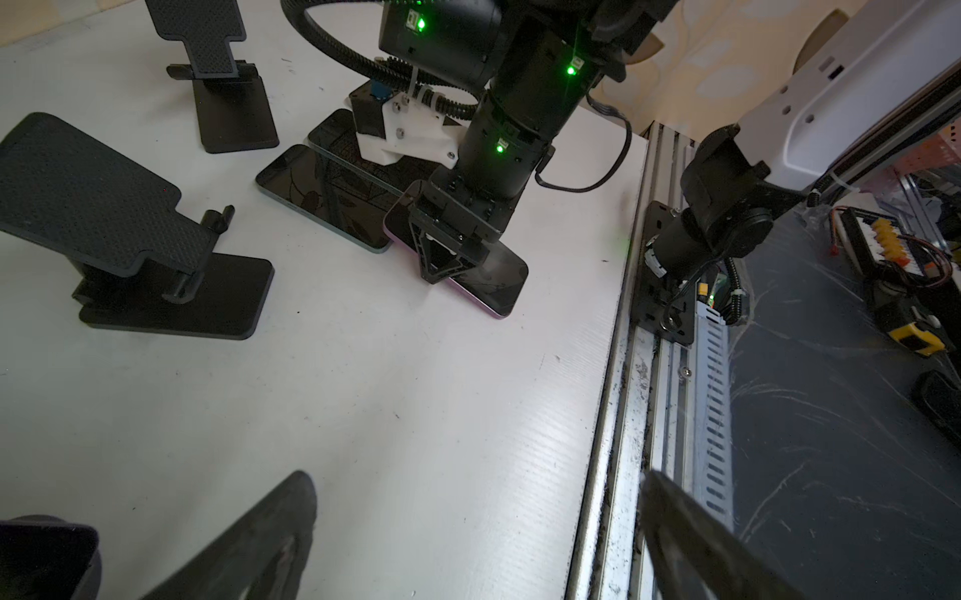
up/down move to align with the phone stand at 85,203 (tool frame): Up: 0.048 metres.
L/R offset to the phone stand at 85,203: Left: 0.219 metres.
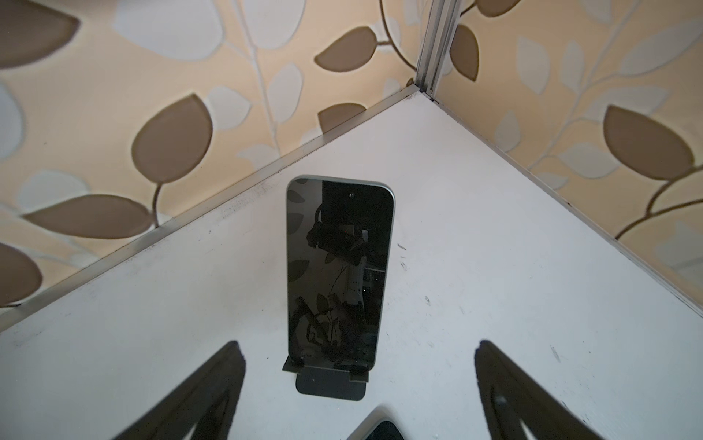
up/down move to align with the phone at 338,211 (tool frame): Up: 0.017 metres.
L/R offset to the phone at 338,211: Left: 0.012 metres.
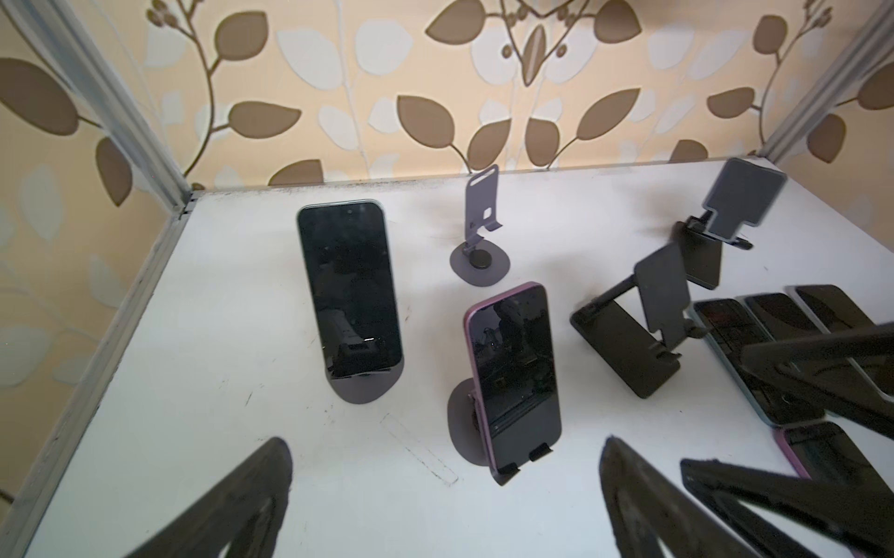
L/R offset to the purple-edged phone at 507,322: Right: 0.048 metres.
